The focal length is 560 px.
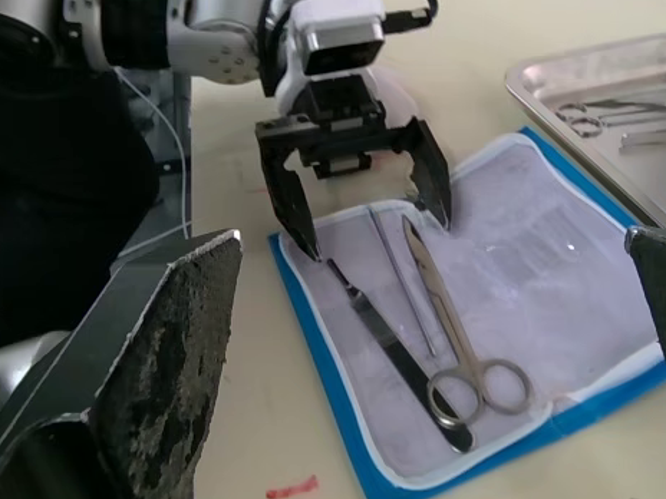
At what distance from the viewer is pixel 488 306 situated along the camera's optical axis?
0.27 meters

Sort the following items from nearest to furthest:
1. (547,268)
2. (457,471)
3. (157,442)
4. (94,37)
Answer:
(157,442) → (457,471) → (547,268) → (94,37)

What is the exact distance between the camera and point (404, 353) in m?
0.26

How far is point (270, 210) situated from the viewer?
0.35 metres

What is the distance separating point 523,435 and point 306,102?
8.39 inches

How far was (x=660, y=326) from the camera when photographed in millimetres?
89

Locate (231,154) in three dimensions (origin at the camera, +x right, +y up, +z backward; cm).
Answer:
(-7.0, 6.7, -39.8)

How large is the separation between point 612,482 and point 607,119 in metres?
0.27

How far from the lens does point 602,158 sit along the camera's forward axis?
336mm

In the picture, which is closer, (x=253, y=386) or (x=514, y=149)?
(x=253, y=386)

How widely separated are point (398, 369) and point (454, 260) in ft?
0.24

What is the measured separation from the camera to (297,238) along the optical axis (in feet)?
0.97

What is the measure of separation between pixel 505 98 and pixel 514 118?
0.03 metres

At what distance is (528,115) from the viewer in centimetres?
39.0

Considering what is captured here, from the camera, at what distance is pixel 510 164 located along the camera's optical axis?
1.073ft

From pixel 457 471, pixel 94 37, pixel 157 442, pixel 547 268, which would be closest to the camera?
pixel 157 442

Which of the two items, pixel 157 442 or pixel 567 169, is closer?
pixel 157 442

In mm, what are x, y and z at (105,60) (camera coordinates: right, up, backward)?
(-148, 124, -373)

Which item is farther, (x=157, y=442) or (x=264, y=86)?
(x=264, y=86)

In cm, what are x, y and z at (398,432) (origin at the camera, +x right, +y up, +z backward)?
(2.6, -7.2, -22.8)

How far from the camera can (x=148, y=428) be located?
0.221ft

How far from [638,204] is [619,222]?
2.5 centimetres
